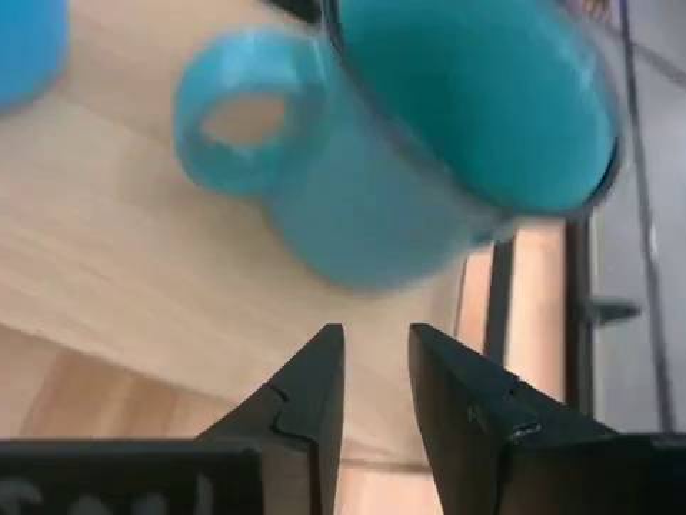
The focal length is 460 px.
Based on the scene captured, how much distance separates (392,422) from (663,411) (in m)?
1.991

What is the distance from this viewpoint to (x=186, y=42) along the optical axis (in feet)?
0.704

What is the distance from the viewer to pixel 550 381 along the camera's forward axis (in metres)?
0.427

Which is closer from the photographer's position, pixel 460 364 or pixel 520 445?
pixel 520 445

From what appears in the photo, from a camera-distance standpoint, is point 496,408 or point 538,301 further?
point 538,301

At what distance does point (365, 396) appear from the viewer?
191 mm

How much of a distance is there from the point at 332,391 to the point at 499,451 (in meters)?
0.026

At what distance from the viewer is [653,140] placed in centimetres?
238.2

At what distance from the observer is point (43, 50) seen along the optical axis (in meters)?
0.155

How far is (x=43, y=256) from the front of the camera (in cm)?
15.9

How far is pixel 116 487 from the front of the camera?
0.115ft

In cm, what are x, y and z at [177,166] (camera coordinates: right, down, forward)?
(-6.9, -3.8, 19.1)

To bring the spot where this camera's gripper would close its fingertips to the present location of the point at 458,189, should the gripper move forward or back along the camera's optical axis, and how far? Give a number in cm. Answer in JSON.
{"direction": "forward", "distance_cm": 2.0}

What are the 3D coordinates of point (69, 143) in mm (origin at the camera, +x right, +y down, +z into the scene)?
(-106, -44, 176)

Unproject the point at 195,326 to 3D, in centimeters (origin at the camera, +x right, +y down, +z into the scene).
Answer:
(-5.6, 2.6, 17.2)

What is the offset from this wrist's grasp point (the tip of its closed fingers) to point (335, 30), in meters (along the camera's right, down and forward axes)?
(-0.010, -0.084, 0.023)

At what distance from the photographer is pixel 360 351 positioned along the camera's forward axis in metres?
0.197

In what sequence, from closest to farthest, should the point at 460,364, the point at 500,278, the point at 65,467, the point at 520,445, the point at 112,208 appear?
the point at 65,467, the point at 520,445, the point at 460,364, the point at 112,208, the point at 500,278

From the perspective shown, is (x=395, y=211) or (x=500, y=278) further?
(x=500, y=278)

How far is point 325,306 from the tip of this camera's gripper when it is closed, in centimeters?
8.9

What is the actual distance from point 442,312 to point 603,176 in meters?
0.096

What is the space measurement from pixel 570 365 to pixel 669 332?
6.054ft

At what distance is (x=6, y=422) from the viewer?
253mm

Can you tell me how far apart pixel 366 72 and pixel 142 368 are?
13.4cm

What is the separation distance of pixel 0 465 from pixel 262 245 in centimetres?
16.3

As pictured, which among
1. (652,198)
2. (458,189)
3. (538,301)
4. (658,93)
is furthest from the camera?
(658,93)

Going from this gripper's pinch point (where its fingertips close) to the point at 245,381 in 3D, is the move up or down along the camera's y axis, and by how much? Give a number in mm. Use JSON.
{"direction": "down", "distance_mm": 28}
